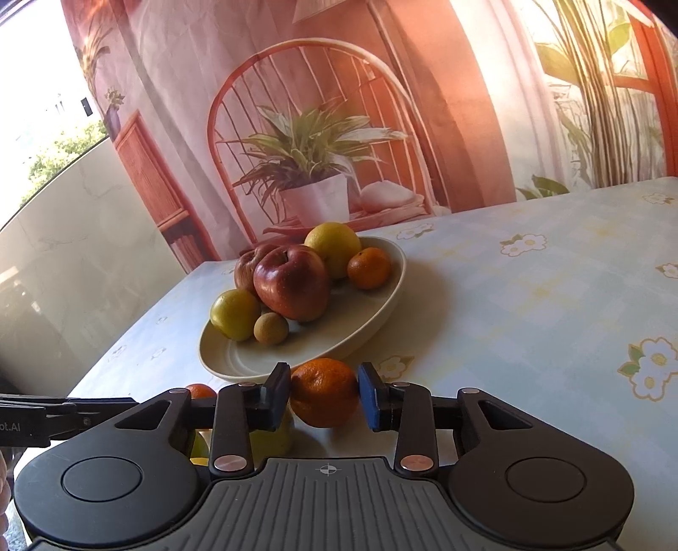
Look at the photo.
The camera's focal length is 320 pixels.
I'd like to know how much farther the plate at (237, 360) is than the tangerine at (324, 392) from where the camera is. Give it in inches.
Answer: 5.2in
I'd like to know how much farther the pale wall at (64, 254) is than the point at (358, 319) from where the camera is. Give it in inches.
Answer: 22.1in
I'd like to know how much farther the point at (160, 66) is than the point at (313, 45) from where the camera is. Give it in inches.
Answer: 3.8in
